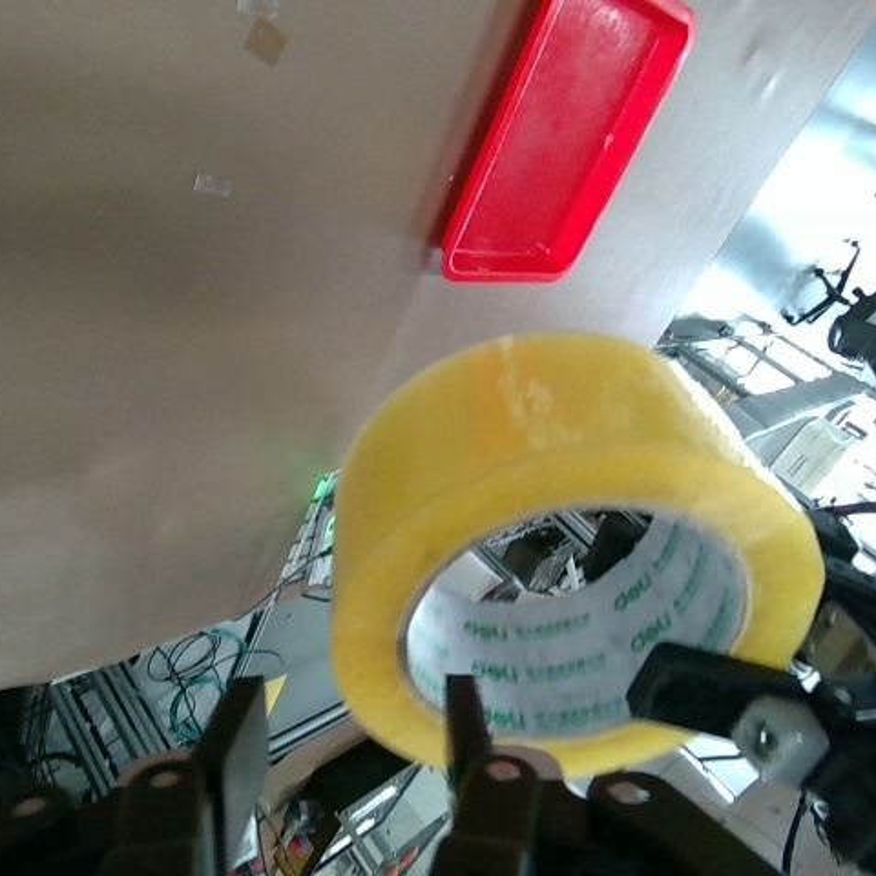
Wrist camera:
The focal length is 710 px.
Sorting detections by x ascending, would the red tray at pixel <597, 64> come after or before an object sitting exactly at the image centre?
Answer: After.
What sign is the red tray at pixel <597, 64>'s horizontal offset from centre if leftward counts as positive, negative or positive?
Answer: Negative.
